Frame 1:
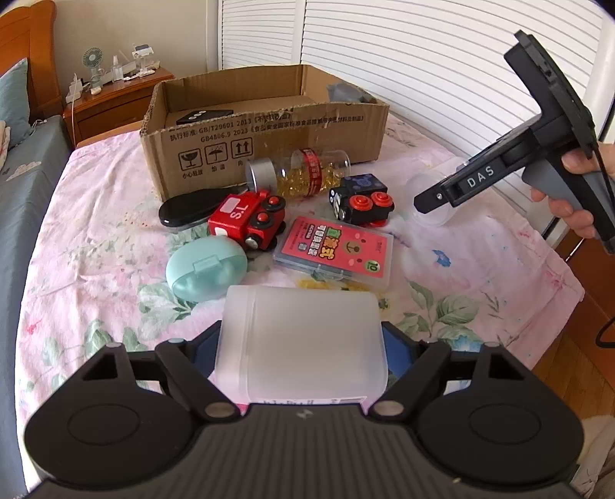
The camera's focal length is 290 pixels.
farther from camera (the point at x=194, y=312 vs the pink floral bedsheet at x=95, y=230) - the pink floral bedsheet at x=95, y=230
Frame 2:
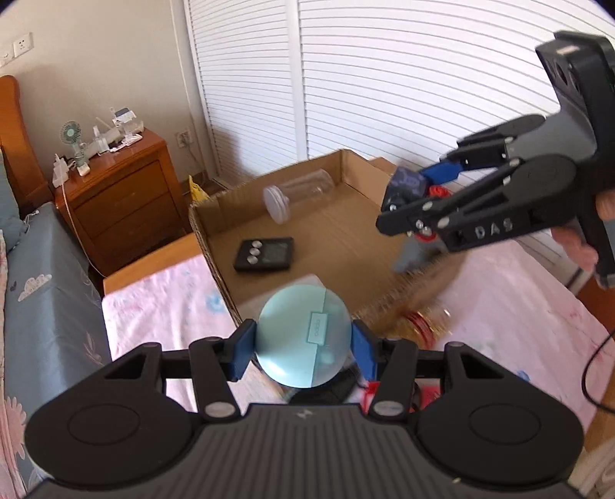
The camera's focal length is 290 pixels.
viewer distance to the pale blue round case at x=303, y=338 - 13 cm
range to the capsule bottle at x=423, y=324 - 24 cm
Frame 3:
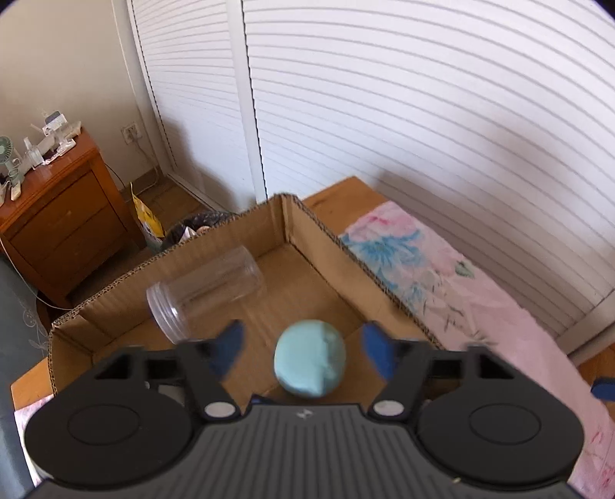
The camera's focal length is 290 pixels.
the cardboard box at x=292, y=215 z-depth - 25 cm
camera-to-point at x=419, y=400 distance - 6 cm
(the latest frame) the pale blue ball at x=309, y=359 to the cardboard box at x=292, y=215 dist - 13 cm
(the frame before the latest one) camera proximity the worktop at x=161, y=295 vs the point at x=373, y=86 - the worktop at x=161, y=295
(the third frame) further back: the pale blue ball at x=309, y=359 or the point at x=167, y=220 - the point at x=167, y=220
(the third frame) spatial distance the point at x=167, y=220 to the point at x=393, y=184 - 101 cm
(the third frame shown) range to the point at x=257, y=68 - 46 cm
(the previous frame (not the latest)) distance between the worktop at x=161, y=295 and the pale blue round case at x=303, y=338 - 28 cm
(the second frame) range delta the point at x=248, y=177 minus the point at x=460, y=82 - 92 cm
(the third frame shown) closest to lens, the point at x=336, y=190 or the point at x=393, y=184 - the point at x=336, y=190
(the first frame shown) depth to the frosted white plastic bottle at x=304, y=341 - 13 cm
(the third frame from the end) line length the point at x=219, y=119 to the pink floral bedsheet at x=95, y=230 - 16 cm
